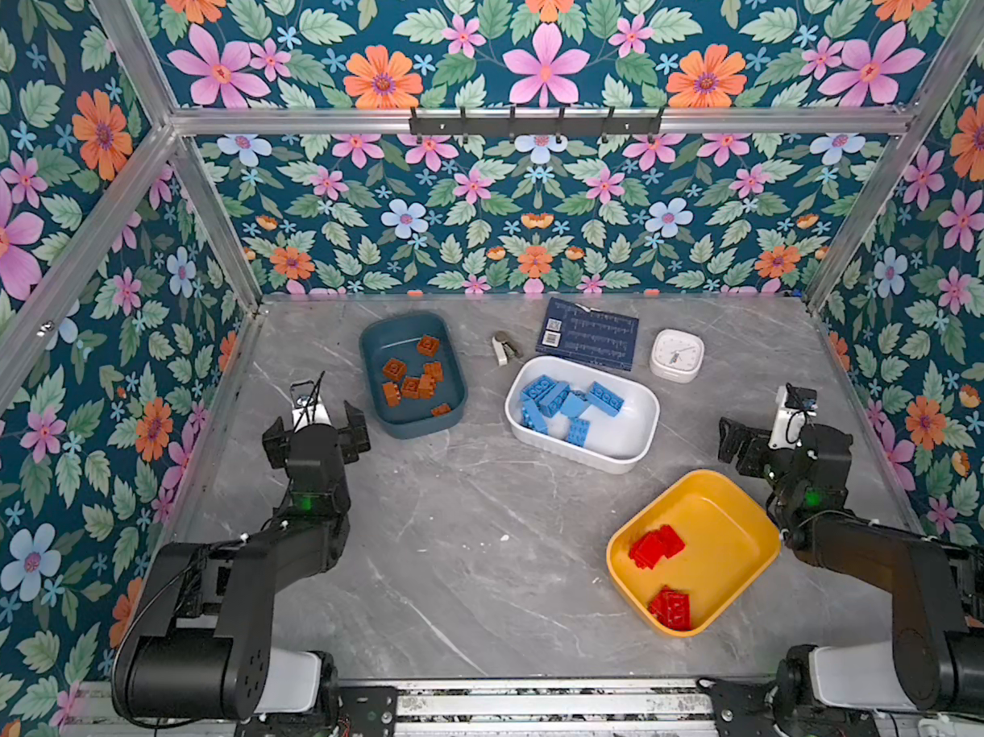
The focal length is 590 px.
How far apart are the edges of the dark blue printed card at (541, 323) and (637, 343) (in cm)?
18.7
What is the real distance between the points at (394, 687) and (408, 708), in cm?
3.1
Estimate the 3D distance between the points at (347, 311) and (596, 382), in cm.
52.8
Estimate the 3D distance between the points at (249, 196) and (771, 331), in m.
1.028
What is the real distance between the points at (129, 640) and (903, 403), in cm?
112.5
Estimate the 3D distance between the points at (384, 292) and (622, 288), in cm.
50.2
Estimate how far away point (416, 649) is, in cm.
81.1
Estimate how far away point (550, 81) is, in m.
0.913
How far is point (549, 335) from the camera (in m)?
1.147
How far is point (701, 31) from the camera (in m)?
0.853
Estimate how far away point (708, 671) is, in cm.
79.2
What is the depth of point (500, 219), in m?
1.117
